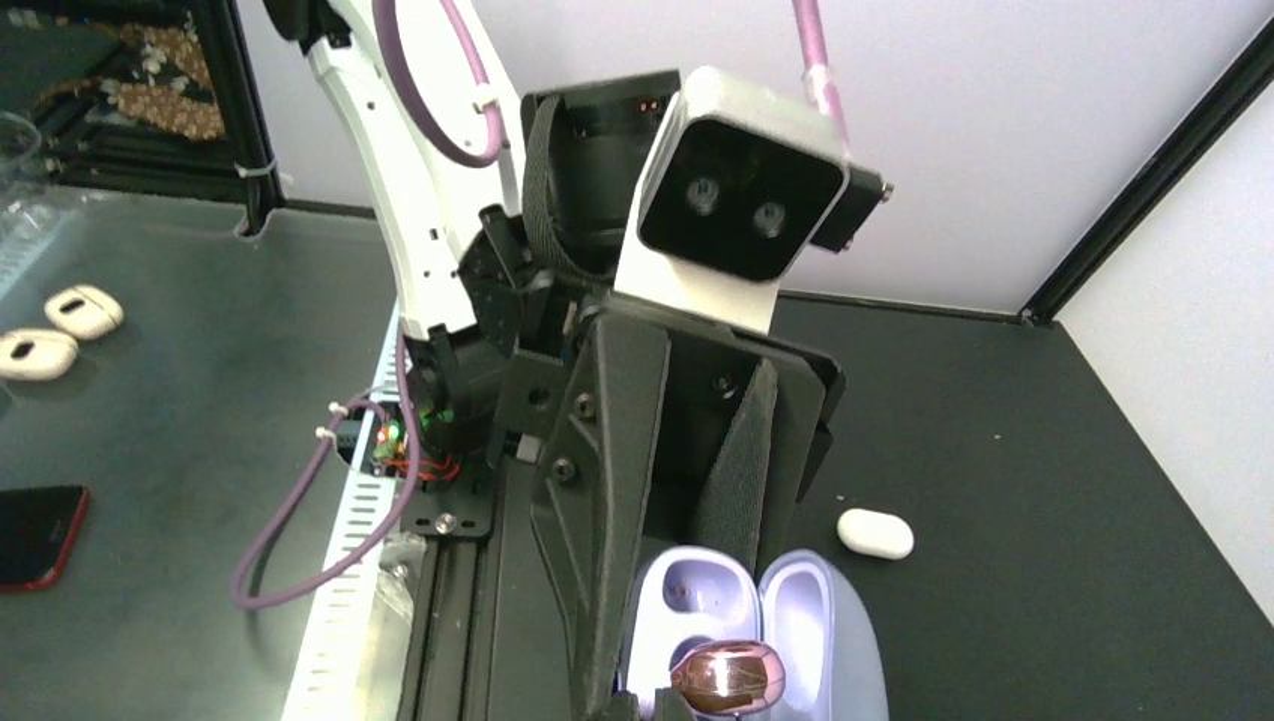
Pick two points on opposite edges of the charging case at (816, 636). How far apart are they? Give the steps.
Physical size ≈ 2.3 cm
Edges: (763, 640), (873, 633)
Apparent size = √((873 − 763)² + (640 − 633)²) = 110 px
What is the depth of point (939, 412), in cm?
71.0
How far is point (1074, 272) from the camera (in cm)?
85.1
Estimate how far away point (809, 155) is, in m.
0.14
